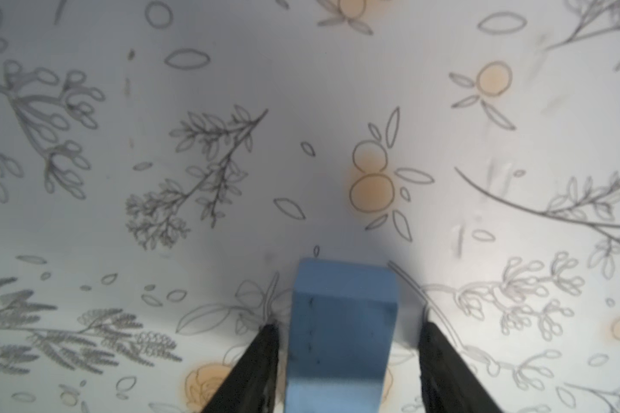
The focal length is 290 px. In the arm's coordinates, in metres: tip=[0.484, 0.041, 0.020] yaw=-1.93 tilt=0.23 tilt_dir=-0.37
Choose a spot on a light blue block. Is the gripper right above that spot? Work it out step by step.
Light blue block: pixel (344, 299)
Spot straight below the gripper: (344, 336)
Gap right in the image ≈ 0.000 m
Gap up in the image ≈ 0.022 m
Image right, in the arm's axes = (cos(yaw), sin(yaw)) = (cos(-1.93), sin(-1.93)) = (-0.352, -0.936)
Image up, in the arm's axes = (-sin(yaw), cos(yaw)) = (0.936, -0.352)
Move = gap right × image right + gap up × image up = 0.000 × (-0.352, -0.936) + 0.022 × (0.936, -0.352) = (0.021, -0.008) m
New position = tip + move = (0.484, 0.041) + (0.021, -0.008) = (0.505, 0.033) m
Length of the move = √(0.021² + (-0.008)²) = 0.022 m
Lined up (within 0.02 m)? 0.022 ≥ 0.02, so no
